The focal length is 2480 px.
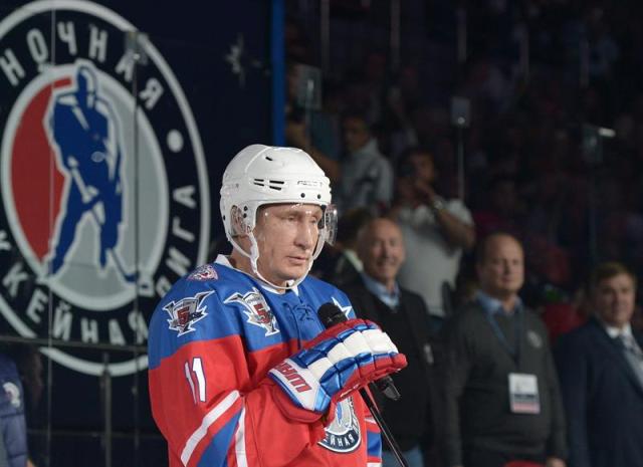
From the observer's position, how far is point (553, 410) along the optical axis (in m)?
8.96

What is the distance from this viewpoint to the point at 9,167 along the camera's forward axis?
23.6 feet

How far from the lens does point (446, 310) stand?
397 inches

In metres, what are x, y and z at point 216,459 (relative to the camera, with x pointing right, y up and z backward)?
(-0.20, -0.44, -4.83)

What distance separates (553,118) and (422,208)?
1.79m

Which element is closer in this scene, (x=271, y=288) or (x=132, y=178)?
(x=271, y=288)

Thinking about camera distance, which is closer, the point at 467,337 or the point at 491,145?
the point at 467,337

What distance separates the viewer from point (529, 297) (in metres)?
11.0

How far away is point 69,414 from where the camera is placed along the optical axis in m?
7.41

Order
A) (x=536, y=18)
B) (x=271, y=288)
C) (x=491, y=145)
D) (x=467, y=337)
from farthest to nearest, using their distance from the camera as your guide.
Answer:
1. (x=536, y=18)
2. (x=491, y=145)
3. (x=467, y=337)
4. (x=271, y=288)

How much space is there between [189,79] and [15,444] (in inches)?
74.1

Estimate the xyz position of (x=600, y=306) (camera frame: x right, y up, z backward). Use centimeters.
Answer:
(107, -28, -953)

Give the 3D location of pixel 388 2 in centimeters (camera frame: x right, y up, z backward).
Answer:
(32, 110, -1180)

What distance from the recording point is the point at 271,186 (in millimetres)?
5202

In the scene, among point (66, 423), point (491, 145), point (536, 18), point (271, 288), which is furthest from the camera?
point (536, 18)

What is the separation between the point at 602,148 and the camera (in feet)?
37.7

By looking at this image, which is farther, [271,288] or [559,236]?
[559,236]

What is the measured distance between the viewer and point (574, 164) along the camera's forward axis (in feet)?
37.4

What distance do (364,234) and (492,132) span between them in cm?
289

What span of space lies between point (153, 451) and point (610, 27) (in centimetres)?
658

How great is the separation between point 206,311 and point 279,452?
0.34m

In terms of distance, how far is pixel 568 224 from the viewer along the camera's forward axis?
1139 centimetres

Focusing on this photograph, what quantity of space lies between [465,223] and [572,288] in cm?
126
